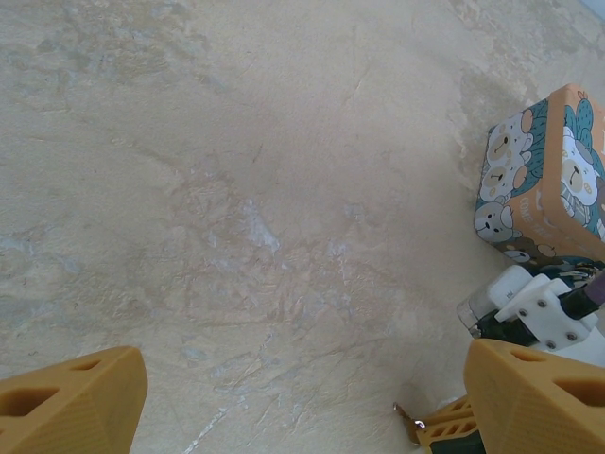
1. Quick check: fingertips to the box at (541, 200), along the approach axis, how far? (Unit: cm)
17.5 cm
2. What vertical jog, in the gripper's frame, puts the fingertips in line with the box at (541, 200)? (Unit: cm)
down by 2.6 cm
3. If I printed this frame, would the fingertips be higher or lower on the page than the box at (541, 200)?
lower
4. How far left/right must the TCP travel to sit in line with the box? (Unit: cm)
right by 16.6 cm
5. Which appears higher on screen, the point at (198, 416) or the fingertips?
the fingertips
